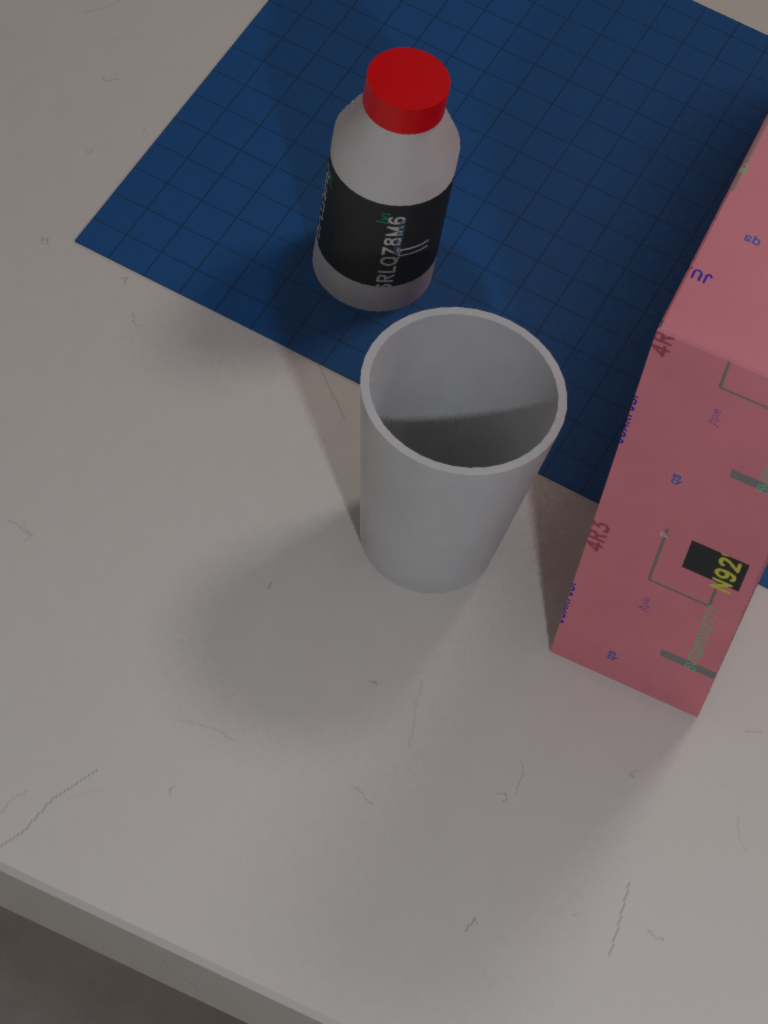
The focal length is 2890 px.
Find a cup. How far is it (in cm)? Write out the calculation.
Position in the image: (452, 417)
Endpoints: (360, 450), (548, 450)
Size in the image = 548 - 360 = 188 px
Real size ≈ 6.6 cm
Distance = focal length · real size / size in the image = 2890 · 6.6 / 188 = 101.5 cm
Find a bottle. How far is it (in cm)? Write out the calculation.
Position in the image: (388, 184)
Endpoints: (327, 166), (450, 191)
Size in the image = √((450 - 327)² + (191 - 166)²) = 126 px
Real size ≈ 4.6 cm
Distance = focal length · real size / size in the image = 2890 · 4.6 / 126 = 105.5 cm
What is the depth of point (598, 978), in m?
0.95
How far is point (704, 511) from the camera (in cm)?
92.8
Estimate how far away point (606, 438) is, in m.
1.08
